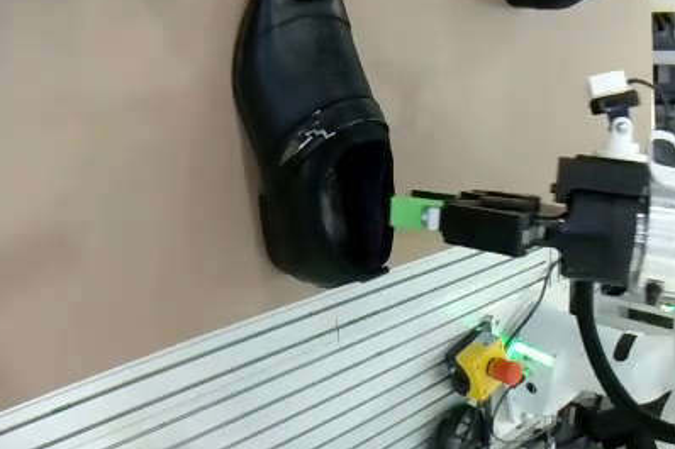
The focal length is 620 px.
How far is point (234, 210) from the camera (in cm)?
47.0
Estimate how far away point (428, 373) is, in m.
0.91
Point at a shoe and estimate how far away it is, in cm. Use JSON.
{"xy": [309, 107], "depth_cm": 42.3}
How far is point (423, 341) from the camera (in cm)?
88.6
